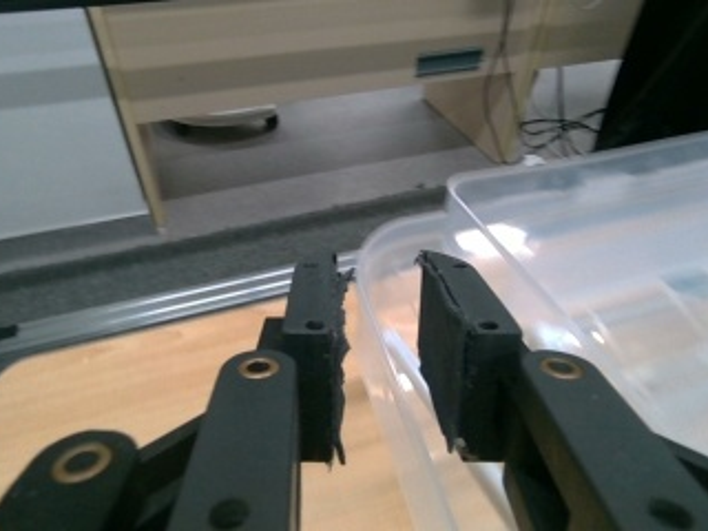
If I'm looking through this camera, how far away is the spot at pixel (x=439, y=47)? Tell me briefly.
It's roughly 1.33 metres from the lens.
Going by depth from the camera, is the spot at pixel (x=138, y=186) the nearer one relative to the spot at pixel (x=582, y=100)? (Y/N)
Y.
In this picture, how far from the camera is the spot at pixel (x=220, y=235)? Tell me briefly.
1.35 metres or so.
